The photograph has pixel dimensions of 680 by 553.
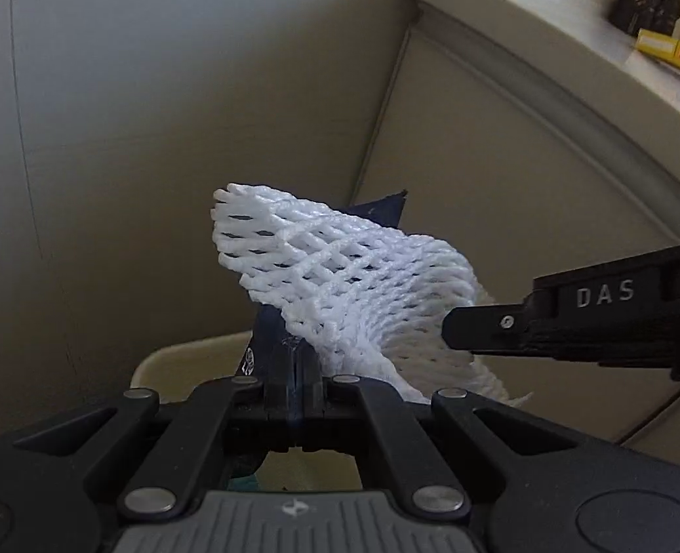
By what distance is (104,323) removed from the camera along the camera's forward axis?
1.595ft

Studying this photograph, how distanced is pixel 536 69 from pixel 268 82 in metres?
0.230

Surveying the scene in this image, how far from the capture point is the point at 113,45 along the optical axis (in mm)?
290

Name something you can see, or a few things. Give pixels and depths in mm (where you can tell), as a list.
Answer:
- bin [185, 359]: 378 mm
- white foam fruit net [349, 277]
- counter [591, 48]
- thin dark blue wrapper [381, 212]

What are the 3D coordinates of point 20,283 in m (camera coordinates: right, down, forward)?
(-0.304, 0.012, 0.388)

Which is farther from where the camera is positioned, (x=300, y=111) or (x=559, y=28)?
(x=300, y=111)

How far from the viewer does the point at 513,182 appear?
1.031 ft

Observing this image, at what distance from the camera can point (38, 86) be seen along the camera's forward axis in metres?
0.278

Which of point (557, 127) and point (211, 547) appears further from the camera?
point (557, 127)

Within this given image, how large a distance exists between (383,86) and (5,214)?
1.225 ft

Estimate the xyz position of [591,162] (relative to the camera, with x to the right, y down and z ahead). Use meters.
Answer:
(0.152, -0.064, 0.254)

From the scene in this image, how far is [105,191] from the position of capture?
0.376m

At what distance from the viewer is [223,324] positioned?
599mm

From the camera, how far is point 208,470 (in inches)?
2.84

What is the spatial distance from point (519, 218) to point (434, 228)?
0.292 ft

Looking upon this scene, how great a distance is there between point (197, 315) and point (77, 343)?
0.150 meters

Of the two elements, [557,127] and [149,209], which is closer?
[557,127]

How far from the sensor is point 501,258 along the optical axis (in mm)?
339
